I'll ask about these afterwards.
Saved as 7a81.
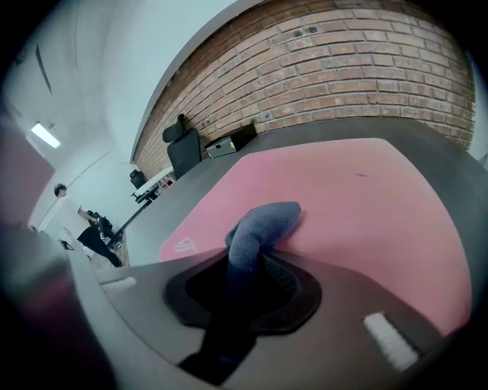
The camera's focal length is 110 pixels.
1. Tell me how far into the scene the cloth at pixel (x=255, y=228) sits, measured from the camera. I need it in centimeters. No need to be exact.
10 centimeters
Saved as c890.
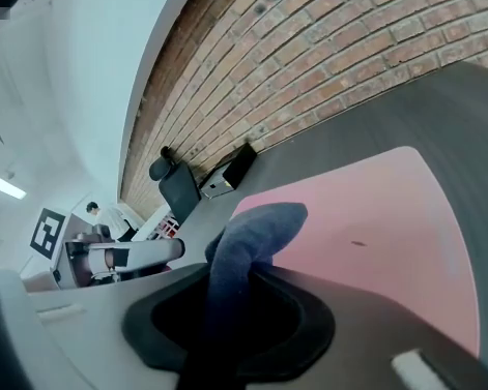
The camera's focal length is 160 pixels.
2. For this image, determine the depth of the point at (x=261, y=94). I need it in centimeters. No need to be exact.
54 centimeters
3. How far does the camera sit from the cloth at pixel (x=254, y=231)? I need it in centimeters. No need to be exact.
11 centimeters
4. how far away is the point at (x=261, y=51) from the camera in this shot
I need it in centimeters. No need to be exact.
42 centimeters
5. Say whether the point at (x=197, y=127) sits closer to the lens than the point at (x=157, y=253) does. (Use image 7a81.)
no
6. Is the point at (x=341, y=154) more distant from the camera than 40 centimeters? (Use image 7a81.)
no
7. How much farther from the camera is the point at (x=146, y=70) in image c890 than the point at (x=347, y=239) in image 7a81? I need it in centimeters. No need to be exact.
44 centimeters
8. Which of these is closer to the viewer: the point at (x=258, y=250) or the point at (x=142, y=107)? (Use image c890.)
the point at (x=258, y=250)
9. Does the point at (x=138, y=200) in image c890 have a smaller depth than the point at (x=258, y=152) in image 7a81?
no
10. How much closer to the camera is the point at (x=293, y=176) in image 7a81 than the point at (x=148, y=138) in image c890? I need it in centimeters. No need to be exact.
84 centimeters
